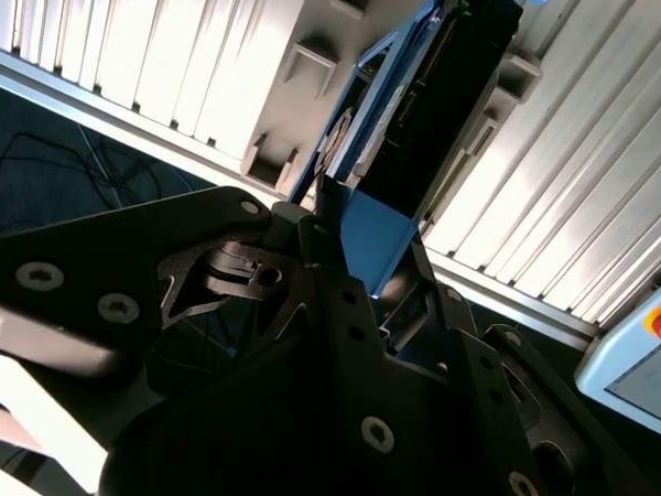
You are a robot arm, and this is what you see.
**Question:** what is distance between the grey parts holder @ (307, 55) and point (418, 310)
Don't guess: give "absent" if it isn't shown.
**Answer:** ~11.5 inches

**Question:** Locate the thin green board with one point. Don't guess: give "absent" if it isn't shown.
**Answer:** absent

**Question:** Give me the range from the camera to point (561, 411).
**Answer:** ~3.9 inches

**Question:** How far away from the viewer does point (474, 337) sit?
**Answer:** ~3.9 inches

